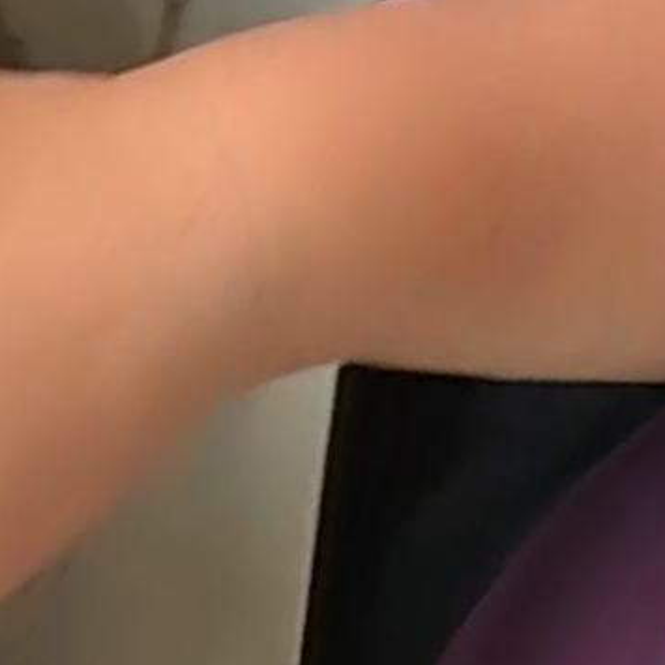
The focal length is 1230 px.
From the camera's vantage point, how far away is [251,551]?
0.365 metres

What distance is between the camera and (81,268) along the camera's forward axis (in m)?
0.170

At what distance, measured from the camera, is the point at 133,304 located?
172 mm

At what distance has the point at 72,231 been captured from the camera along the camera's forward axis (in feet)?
0.567

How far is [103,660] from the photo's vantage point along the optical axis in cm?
36.9

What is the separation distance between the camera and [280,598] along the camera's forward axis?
0.367 metres

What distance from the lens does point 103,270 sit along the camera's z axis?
17.1 cm

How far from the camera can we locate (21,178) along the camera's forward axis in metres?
0.175

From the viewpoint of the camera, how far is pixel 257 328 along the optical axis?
18.1cm
